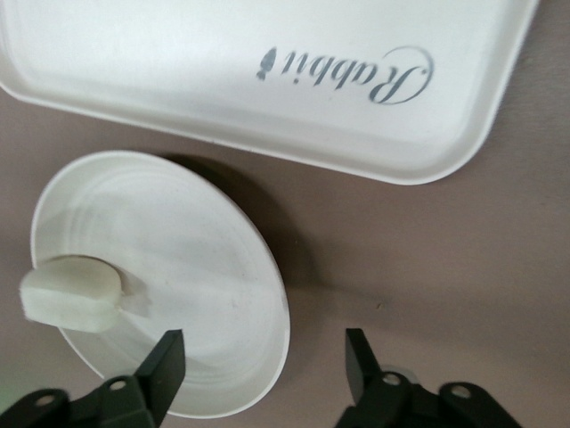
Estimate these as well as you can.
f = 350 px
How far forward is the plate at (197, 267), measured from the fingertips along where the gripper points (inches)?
3.1 in
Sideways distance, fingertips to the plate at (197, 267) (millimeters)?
51 mm left
